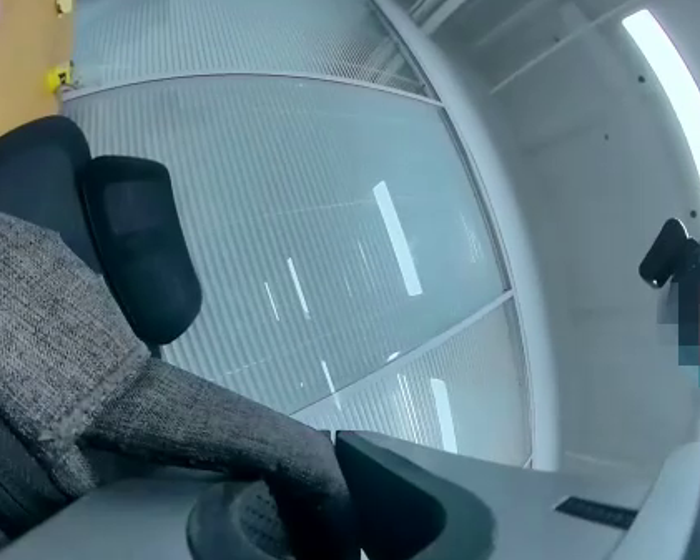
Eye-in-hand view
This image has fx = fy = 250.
Question: Which is nearer in depth, the surface at (399, 208) or the surface at (291, 336)?
Answer: The surface at (291, 336).

Question: Find the distance between the surface at (399, 208) and the surface at (291, 336). Roughly is fine.
Answer: Approx. 633 millimetres.

Question: Order the surface at (135, 173) and the surface at (488, 153) by distance to the camera: which is closest?
Answer: The surface at (135, 173).

